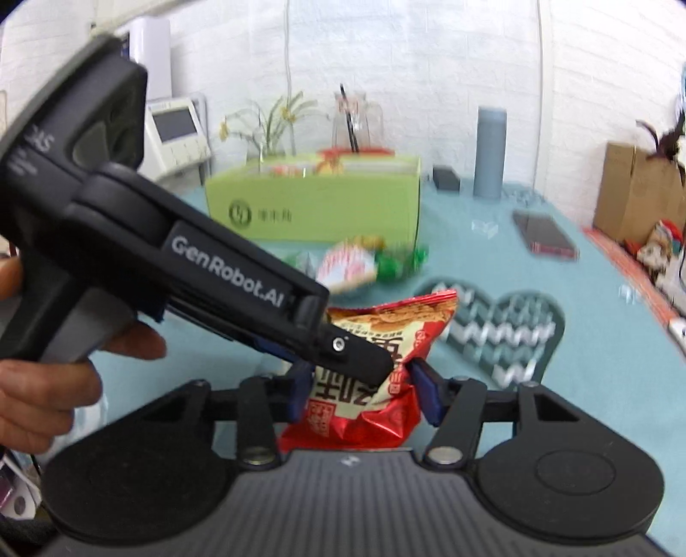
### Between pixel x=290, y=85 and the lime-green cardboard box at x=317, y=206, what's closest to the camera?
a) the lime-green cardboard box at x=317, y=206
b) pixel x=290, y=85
a)

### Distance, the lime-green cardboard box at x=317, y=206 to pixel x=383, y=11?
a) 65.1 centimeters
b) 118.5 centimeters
a)

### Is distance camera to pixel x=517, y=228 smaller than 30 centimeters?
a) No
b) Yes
a)

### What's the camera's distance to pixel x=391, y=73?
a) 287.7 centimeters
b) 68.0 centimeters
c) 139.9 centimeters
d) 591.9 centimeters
b)

